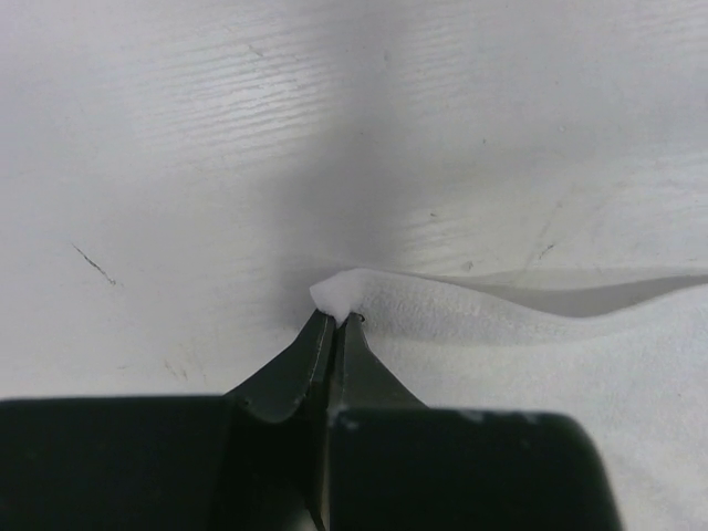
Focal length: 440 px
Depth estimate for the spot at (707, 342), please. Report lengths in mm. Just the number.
152
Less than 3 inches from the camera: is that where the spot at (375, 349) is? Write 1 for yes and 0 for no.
0
